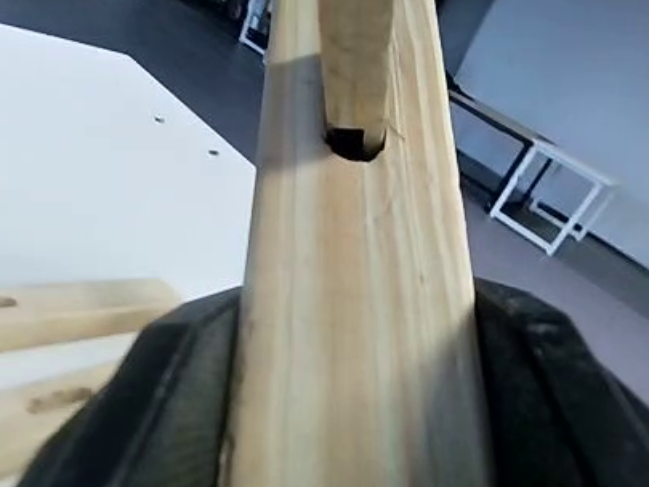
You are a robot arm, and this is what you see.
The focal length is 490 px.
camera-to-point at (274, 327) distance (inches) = 3
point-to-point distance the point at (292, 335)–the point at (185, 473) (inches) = 1
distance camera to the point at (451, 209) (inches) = 4
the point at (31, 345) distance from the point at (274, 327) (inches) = 10
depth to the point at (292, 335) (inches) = 3
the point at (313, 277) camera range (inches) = 3
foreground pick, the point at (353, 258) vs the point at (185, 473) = point at (185, 473)
